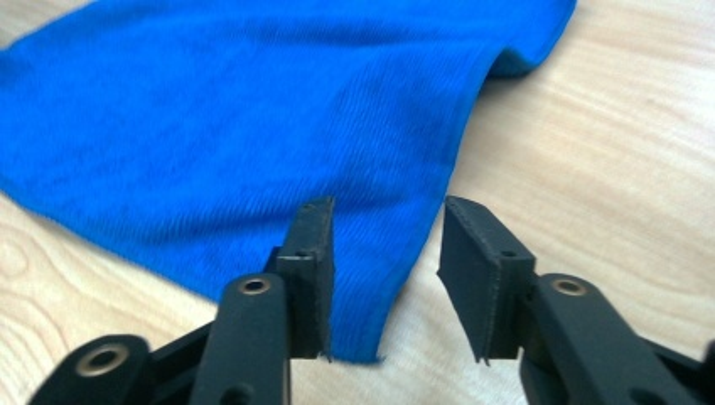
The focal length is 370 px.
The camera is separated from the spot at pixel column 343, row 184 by 151 millimeters.
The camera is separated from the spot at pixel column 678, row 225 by 143 millimeters.
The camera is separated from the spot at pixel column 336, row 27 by 214 millimeters.
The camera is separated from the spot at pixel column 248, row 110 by 192 millimeters.
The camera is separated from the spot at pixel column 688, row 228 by 142 millimeters.
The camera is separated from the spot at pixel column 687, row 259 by 136 millimeters.
